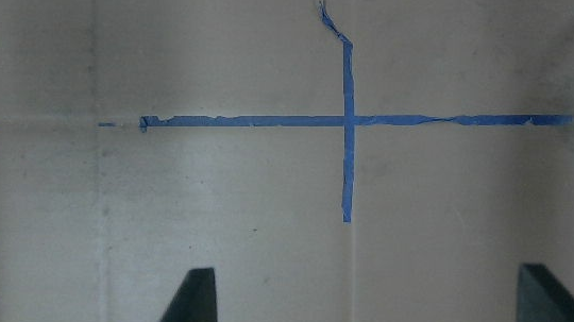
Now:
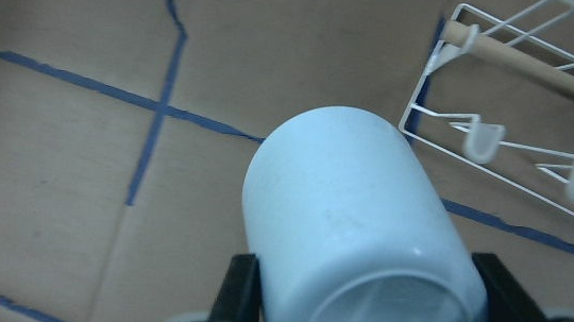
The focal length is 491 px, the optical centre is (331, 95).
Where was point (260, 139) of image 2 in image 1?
[454, 118]
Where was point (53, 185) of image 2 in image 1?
[266, 228]
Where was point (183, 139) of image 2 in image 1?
[380, 143]
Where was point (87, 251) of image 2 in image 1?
[322, 278]
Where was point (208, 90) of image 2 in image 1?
[390, 89]
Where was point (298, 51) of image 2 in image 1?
[464, 24]
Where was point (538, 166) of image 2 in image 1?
out of view
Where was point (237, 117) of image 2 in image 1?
[426, 105]
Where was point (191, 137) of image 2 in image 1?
[388, 138]
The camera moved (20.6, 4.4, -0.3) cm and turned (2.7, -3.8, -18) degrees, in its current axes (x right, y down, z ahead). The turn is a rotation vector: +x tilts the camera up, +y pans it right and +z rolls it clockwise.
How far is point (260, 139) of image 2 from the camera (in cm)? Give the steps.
In image 1: (454, 118)
Lens distortion: small
With the camera's turn undone = (454, 118) rotated by (-2.7, 3.8, 18) degrees = (472, 185)
Shift in x = 472 - 260 = 212 px
Pixels from centre = 472 - 331 = 141 px
Depth = (focal length * move right - pixels from centre * move ahead) / shift = (491 * 20.6 - 141 * (-0.3)) / 212 = (10114.6 - (-42.3)) / 212 = 10156.9 / 212 = 47.9 cm
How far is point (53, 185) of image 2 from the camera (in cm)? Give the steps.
In image 1: (266, 228)
Lens distortion: small
With the camera's turn undone = (266, 228) rotated by (-2.7, 3.8, 18) degrees = (256, 230)
Shift in x = 256 - 53 = 203 px
Pixels from centre = 256 - 331 = -75 px
Depth = (focal length * move right - pixels from centre * move ahead) / shift = (491 * 20.6 - (-75) * (-0.3)) / 203 = (10114.6 - 22.5) / 203 = 10092.1 / 203 = 49.7 cm
